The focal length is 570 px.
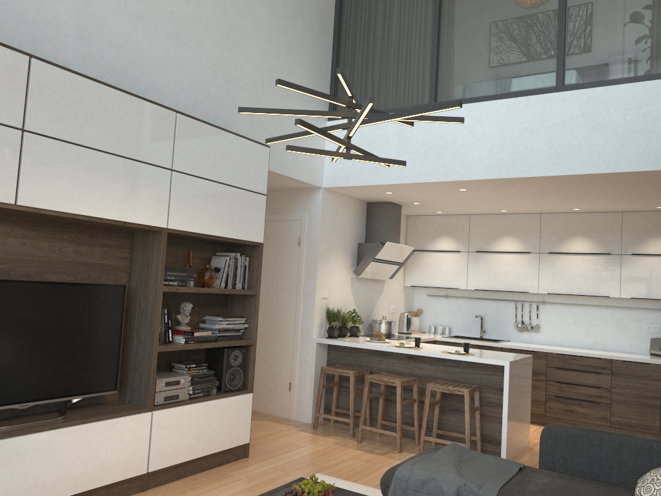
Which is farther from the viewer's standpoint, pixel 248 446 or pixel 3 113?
pixel 248 446

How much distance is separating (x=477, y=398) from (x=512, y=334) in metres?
2.36

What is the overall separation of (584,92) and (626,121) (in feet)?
1.35

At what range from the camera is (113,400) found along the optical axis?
383cm

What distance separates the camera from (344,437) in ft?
17.4

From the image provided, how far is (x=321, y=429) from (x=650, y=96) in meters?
4.04

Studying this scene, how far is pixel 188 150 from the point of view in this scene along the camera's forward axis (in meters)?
3.91

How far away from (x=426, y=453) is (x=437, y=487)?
1.59ft

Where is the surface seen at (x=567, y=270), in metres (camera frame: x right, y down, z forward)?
(2.70, 0.26, 6.54)

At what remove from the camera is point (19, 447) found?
9.70 ft

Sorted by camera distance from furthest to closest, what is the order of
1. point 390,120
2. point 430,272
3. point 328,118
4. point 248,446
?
point 430,272 → point 328,118 → point 248,446 → point 390,120

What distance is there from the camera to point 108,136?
3.38 meters

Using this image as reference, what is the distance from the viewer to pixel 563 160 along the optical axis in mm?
4680

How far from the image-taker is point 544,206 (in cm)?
630

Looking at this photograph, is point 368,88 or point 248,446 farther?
point 368,88

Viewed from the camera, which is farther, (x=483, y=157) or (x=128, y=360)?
(x=483, y=157)

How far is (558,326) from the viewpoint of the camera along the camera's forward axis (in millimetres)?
6838

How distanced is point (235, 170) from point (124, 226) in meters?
1.04

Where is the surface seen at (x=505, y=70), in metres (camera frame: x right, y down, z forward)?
(1.55, -1.57, 5.06)

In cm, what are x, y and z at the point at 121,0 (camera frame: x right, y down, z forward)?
(-141, -166, 384)

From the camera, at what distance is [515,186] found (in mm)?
5251

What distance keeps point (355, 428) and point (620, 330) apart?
128 inches

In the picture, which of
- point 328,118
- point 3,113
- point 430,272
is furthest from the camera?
point 430,272
